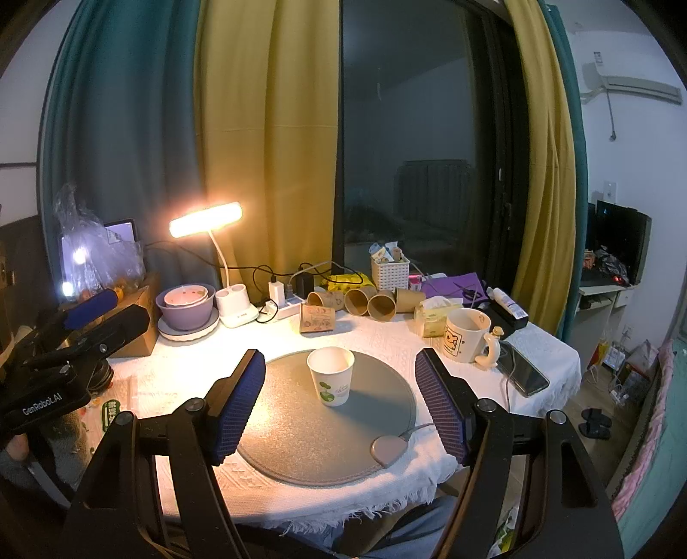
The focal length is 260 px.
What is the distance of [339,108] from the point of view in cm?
56.9

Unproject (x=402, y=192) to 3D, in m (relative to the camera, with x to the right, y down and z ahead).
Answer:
(0.246, -0.346, 0.974)

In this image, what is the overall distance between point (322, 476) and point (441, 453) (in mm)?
169

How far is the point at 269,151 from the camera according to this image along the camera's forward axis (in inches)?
23.53

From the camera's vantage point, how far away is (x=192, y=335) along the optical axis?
0.548 m

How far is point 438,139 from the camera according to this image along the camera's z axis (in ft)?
3.171

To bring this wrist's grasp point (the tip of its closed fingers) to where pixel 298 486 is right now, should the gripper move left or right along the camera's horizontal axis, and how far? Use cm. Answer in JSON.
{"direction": "left", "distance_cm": 5.4}

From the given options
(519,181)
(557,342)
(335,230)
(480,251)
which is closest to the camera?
(557,342)

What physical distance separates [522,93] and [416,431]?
1.406 metres

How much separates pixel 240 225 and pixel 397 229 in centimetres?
61.6

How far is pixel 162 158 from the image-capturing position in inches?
20.55

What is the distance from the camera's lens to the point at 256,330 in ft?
2.066

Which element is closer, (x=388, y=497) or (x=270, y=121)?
(x=388, y=497)

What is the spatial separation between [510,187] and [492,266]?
1.289 feet

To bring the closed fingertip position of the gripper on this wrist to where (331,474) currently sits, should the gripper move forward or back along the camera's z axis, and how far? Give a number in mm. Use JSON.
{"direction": "forward", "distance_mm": 151}

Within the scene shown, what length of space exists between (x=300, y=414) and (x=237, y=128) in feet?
2.121

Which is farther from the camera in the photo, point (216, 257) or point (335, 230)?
point (335, 230)

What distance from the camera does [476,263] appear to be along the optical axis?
4.043 feet

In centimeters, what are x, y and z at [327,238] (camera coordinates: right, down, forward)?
(-3.4, -11.9, 73.4)

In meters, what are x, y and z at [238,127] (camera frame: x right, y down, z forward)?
(-0.253, -0.387, 0.550)

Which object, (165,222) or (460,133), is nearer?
(165,222)

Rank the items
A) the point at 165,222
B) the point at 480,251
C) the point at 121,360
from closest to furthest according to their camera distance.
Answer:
the point at 121,360, the point at 165,222, the point at 480,251

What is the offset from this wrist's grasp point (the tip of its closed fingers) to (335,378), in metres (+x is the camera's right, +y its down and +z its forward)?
(-0.007, 0.106, 0.241)

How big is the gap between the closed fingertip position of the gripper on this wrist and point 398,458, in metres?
0.279

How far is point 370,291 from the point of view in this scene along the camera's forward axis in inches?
27.84

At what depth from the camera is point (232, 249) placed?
64.9 centimetres

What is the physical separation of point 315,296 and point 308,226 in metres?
0.188
